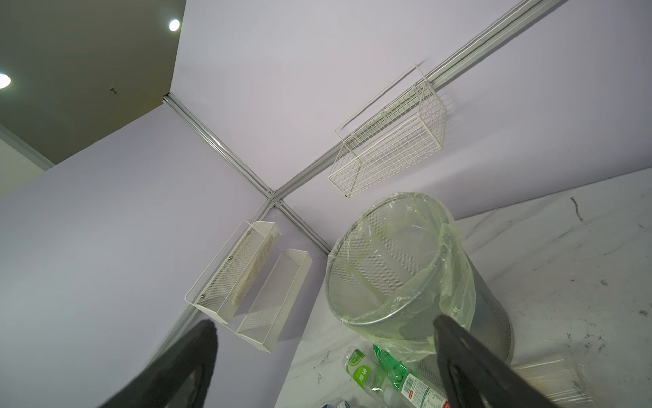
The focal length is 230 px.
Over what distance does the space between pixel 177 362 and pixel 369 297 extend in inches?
19.72

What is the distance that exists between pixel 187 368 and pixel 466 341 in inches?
3.65

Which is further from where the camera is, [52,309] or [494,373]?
[52,309]

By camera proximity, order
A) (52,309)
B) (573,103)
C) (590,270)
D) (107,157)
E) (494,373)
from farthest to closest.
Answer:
(107,157)
(52,309)
(573,103)
(590,270)
(494,373)

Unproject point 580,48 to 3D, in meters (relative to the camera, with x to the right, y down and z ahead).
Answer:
(0.449, -0.241, 0.397)

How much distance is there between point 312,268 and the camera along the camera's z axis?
3.475 ft

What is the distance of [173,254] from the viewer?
76.1cm

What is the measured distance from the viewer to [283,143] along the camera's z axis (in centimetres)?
81.0

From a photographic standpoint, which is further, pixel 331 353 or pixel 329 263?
pixel 331 353

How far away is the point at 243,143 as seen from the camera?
2.929ft

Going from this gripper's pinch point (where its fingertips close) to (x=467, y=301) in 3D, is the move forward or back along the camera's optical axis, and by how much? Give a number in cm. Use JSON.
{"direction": "forward", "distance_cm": 22.1}

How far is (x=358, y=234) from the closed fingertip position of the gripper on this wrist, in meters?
0.453

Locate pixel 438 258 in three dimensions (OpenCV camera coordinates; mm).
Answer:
(158, 78, 312)

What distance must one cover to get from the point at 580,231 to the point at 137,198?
3.812 feet

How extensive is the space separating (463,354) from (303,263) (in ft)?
2.698

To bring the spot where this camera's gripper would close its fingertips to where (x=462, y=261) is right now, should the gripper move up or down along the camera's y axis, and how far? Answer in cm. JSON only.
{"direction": "down", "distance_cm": 3.5}

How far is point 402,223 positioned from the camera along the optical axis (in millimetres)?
519

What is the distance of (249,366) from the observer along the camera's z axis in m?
0.783

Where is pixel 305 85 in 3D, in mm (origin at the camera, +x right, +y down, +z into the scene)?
(-46, -287, 631)

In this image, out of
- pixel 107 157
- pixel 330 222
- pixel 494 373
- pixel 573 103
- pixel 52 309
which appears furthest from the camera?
pixel 330 222

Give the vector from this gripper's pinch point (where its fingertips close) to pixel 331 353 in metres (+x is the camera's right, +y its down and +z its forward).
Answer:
(0.031, 0.410, 0.630)

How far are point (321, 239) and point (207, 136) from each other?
656 mm

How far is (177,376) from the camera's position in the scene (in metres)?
0.072

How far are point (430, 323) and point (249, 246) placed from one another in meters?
0.715

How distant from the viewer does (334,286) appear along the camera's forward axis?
1.560 feet

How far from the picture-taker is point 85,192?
0.676 meters

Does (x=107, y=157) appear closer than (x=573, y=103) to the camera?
No
